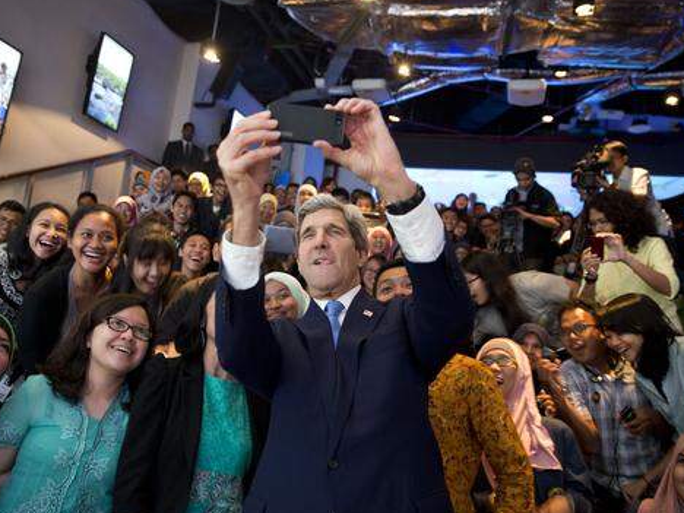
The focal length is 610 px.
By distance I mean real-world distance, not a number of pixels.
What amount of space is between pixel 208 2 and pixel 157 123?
2.09 m

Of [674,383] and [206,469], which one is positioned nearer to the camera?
[206,469]

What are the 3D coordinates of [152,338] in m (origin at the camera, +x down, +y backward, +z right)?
(0.29, -2.18, -0.68)

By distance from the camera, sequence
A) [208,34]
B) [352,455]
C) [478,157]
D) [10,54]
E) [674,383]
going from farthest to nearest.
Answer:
[478,157]
[208,34]
[10,54]
[674,383]
[352,455]

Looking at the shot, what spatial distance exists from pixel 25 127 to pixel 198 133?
11.2 feet

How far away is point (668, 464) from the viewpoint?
2460mm

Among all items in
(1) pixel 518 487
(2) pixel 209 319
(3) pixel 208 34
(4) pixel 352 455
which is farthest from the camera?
(3) pixel 208 34

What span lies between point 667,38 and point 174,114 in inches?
280

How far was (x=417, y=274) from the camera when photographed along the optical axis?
124 centimetres

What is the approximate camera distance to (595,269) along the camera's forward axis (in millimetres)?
3387

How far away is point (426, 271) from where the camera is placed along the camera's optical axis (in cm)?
123

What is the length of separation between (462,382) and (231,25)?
8666 mm

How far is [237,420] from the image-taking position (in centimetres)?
201

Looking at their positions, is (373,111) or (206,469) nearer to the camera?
(373,111)

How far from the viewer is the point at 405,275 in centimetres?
264

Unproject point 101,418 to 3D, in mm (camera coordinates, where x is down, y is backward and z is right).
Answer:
(546, -2030, -810)

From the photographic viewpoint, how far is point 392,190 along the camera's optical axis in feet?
4.06

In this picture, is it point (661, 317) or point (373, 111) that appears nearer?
point (373, 111)

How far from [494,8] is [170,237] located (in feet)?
15.9

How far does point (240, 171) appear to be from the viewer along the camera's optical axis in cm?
125

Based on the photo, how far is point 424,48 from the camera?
7347 millimetres

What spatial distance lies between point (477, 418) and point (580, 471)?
92 cm

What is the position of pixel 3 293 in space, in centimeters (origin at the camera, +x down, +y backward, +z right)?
(18, -293, -165)
